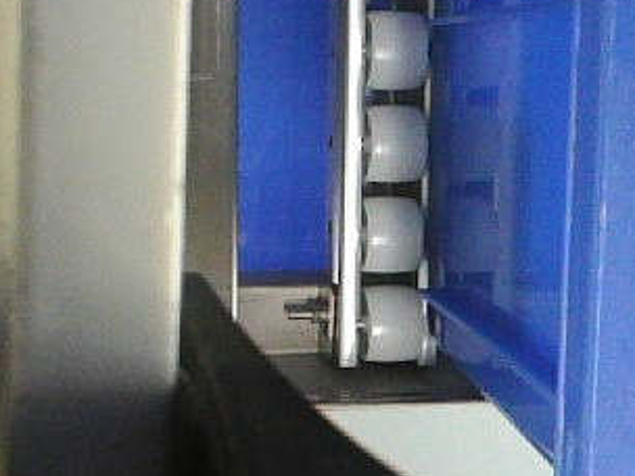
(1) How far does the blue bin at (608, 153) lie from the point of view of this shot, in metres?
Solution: 0.210 m
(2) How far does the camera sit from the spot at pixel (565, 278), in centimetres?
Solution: 22.5 cm
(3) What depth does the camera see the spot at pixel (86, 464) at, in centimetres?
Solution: 9.5 cm
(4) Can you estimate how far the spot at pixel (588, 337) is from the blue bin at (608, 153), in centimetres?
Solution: 3.7 cm
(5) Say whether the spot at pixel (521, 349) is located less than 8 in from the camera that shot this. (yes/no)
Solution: no
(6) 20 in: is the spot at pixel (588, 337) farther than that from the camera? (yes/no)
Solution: no
